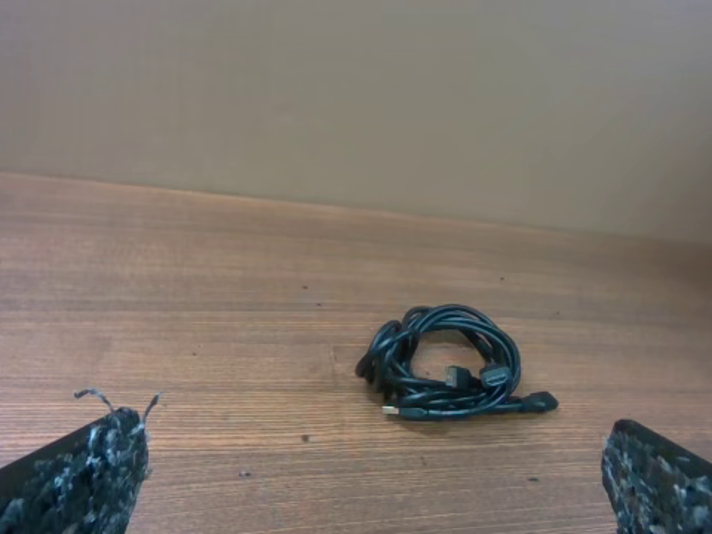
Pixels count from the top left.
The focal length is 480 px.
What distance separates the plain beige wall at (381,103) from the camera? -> 0.578 metres
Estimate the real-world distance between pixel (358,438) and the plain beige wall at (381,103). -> 0.408 metres
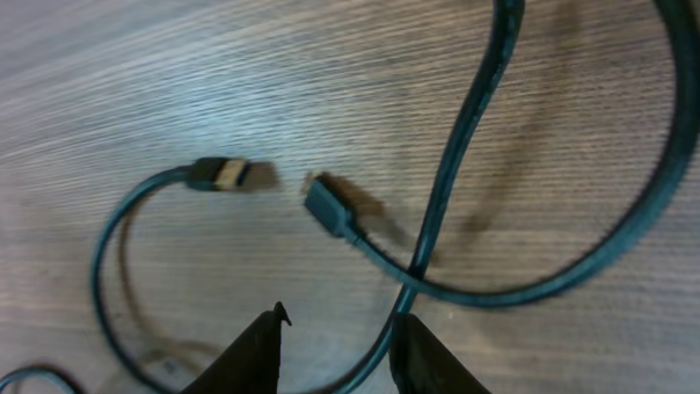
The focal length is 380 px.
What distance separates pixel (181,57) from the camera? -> 0.170 metres
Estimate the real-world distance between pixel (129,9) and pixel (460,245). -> 0.189 metres
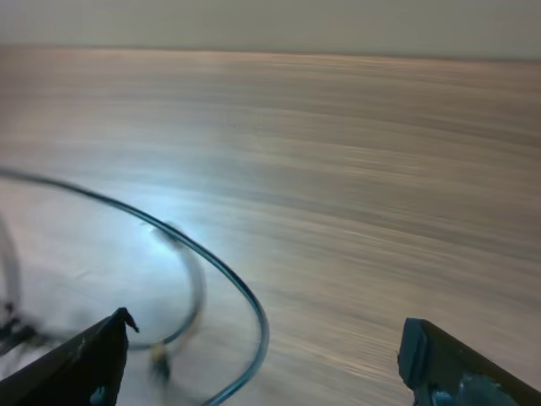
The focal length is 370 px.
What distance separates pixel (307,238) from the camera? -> 0.414 metres
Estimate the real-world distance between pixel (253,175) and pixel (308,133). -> 0.088 metres
